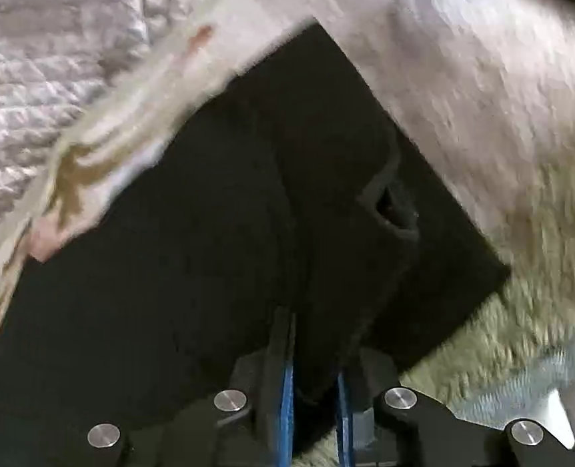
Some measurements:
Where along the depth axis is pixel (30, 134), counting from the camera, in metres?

0.498 m

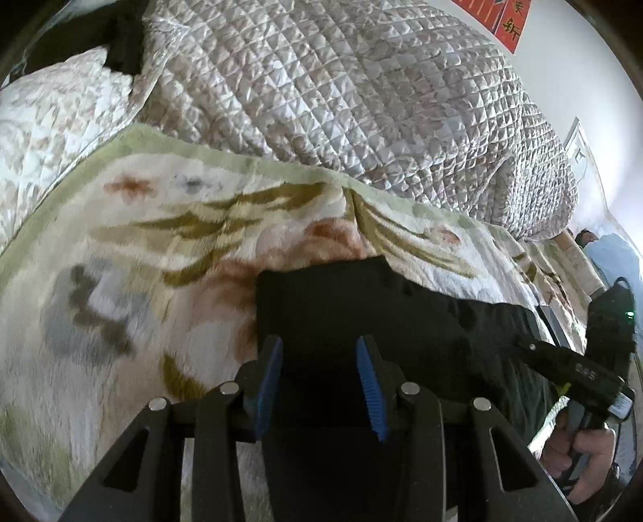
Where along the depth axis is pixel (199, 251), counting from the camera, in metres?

0.200 m

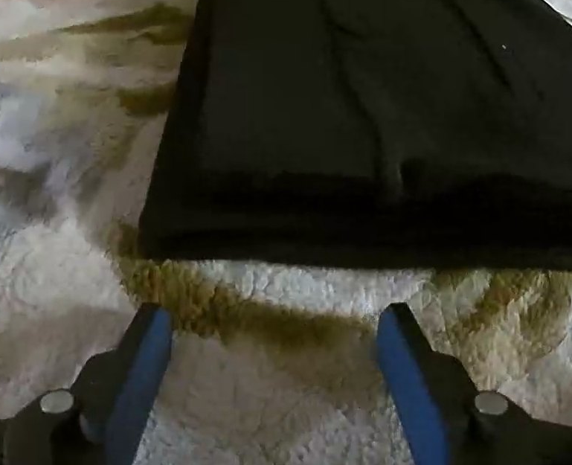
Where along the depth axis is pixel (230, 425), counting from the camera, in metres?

0.106 m

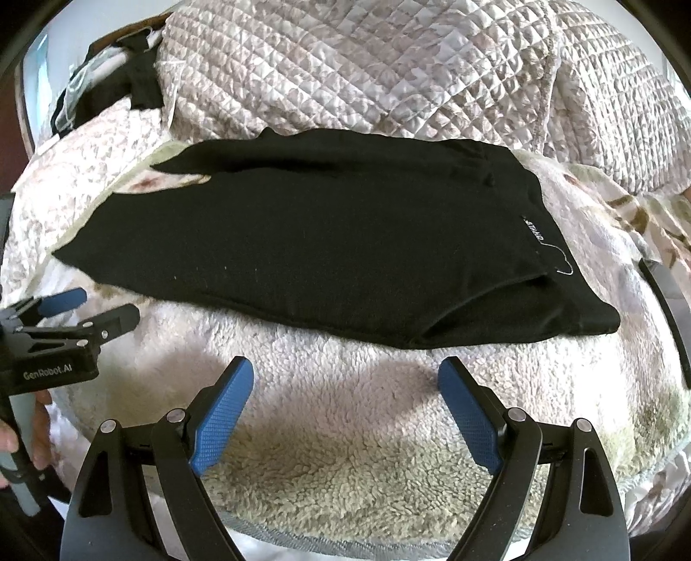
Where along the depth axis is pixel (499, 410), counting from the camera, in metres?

0.070 m

